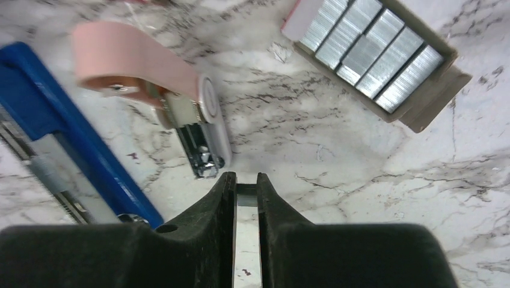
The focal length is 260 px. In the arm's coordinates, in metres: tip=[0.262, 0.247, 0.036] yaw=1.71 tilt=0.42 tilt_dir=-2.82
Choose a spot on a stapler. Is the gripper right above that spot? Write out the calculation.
Stapler: at (128, 68)
Going straight down, the gripper lands at: (251, 160)
Gap right in the picture ~ -0.026 m
Gap up in the picture ~ 0.070 m
Picture right, in the arm's axes = (cos(yaw), sin(yaw)) = (cos(1.71), sin(1.71)) = (-0.139, 0.990)
Picture up, in the arm's axes = (-sin(yaw), cos(yaw)) = (-0.990, -0.139)
Move = gap right * picture right + gap up * picture up = -0.026 * (-0.139, 0.990) + 0.070 * (-0.990, -0.139) = (-0.066, -0.035) m
New position = tip + move = (0.262, 0.247) + (-0.066, -0.035) = (0.196, 0.212) m
Length of the move = sqrt((-0.066)**2 + (-0.035)**2) = 0.075 m
Lined up (within 0.02 m)? 0.075 >= 0.02, so no
